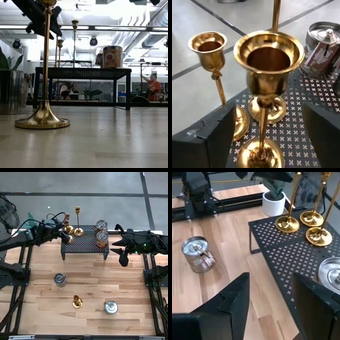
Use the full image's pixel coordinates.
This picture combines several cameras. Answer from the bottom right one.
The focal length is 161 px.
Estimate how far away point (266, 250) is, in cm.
39.5
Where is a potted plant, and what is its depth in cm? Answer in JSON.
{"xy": [273, 201], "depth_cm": 64.4}
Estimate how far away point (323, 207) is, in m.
1.993
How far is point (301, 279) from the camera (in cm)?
9.2
